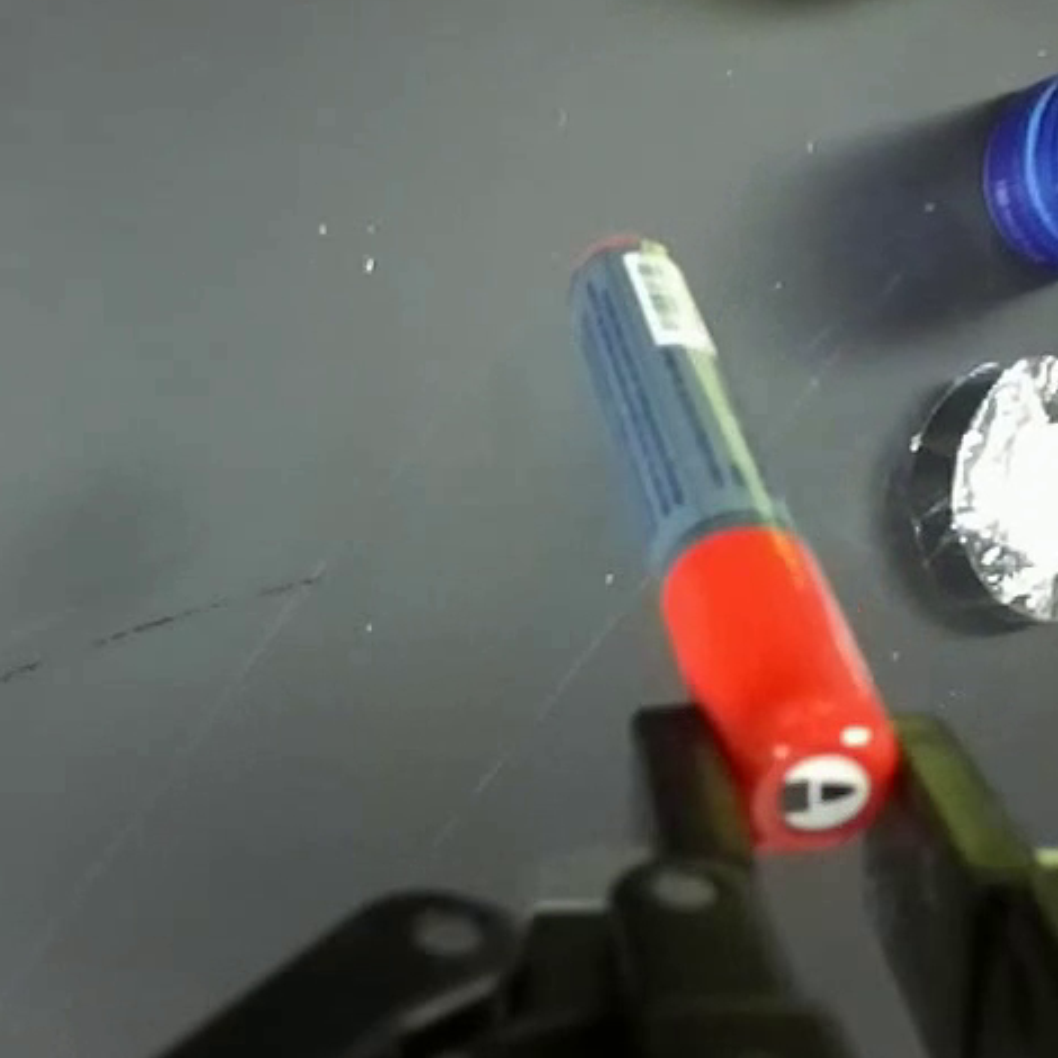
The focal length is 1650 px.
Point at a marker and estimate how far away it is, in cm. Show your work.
Location: (761, 644)
Endpoints: (654, 571), (780, 513)
Apparent span = √((780 − 654)² + (571 − 513)²) = 139 px
Real span ≈ 1.5 cm
Depth = focal length × real span / apparent span = 1650 × 1.5 / 139 = 17.8 cm
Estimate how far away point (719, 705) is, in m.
0.164
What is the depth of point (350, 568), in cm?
38.6
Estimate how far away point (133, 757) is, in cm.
37.0
